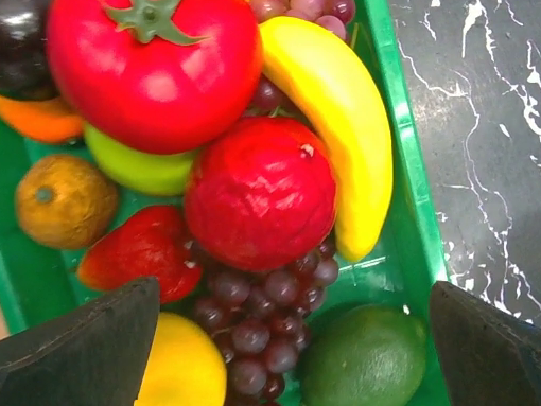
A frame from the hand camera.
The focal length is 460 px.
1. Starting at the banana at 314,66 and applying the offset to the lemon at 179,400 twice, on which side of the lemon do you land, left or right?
Left
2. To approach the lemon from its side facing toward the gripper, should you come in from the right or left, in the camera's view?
Right
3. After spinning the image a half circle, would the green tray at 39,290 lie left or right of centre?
Right
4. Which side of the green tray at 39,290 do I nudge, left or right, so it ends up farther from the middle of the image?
Right
